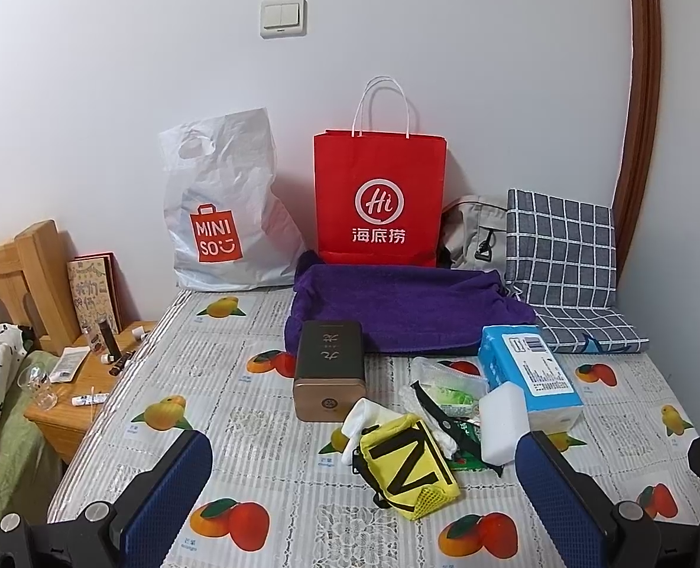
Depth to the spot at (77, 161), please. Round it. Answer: 0.69 meters
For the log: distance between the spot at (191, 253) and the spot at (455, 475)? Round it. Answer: 0.55 meters
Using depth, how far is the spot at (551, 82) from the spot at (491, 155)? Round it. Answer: 0.24 meters
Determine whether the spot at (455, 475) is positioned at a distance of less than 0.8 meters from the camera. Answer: Yes
